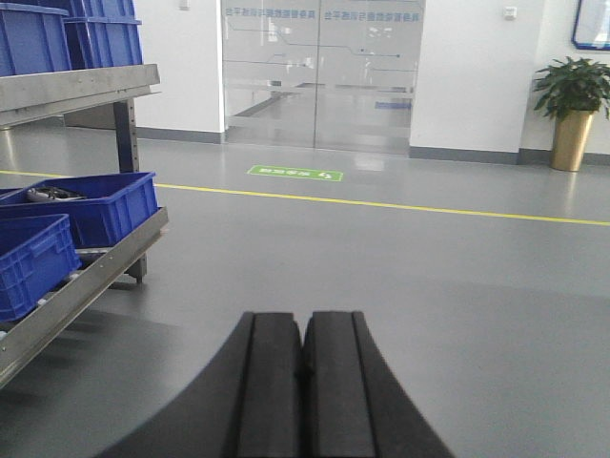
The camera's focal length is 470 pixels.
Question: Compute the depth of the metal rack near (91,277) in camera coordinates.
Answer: roughly 139 cm

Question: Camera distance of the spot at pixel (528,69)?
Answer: roughly 402 cm

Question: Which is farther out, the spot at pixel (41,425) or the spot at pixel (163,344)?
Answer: the spot at pixel (163,344)

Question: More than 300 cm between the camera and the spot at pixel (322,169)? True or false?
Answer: true

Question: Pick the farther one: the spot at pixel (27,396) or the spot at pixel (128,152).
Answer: the spot at pixel (128,152)

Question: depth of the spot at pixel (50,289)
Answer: roughly 126 cm

